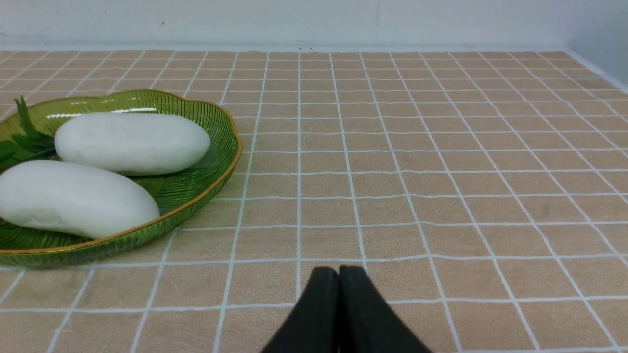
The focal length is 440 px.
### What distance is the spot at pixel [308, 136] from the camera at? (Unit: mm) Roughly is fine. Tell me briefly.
The spot at pixel [308, 136] sits 477 mm from the camera.

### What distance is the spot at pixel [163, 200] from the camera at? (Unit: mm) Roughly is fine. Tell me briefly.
The spot at pixel [163, 200] sits 377 mm from the camera.

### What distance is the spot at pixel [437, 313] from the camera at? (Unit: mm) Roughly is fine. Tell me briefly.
The spot at pixel [437, 313] sits 285 mm from the camera.

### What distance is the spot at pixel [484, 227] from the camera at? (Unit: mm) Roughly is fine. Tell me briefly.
The spot at pixel [484, 227] sits 357 mm from the camera.

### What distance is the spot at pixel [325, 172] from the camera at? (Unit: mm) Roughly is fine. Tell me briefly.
The spot at pixel [325, 172] sits 420 mm from the camera.

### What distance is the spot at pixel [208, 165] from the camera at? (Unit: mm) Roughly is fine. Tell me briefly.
The spot at pixel [208, 165] sits 406 mm from the camera.

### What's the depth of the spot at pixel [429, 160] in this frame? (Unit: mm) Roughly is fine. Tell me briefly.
The spot at pixel [429, 160] appears at a camera distance of 441 mm.

